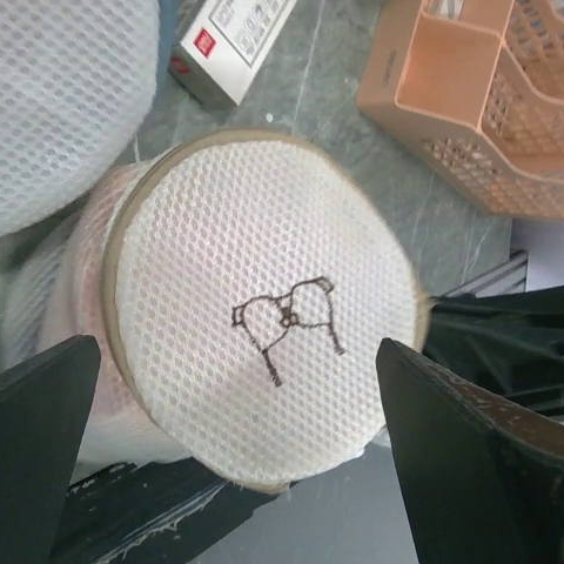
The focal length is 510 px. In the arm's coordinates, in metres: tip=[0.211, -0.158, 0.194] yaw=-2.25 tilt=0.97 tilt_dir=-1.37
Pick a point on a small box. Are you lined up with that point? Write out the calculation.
Small box: pixel (228, 28)
Spot straight below the gripper: (111, 298)
Offset right in the picture ≈ 0.121 m
Offset up in the picture ≈ 0.139 m
Picture right, in the arm's axes = (cos(yaw), sin(yaw)) = (cos(-2.25), sin(-2.25)) = (-0.628, -0.778)
Picture up, in the arm's axes = (-sin(yaw), cos(yaw)) = (0.778, -0.628)
Move = offset right × picture right + offset up × picture up = 0.121 × (-0.628, -0.778) + 0.139 × (0.778, -0.628) = (0.032, -0.181) m
New position = tip + move = (0.211, -0.158) + (0.032, -0.181) = (0.243, -0.339) m
Distance to move = √(0.032² + (-0.181)²) = 0.184 m
Lined up (within 0.02 m)? 0.184 ≥ 0.02, so no
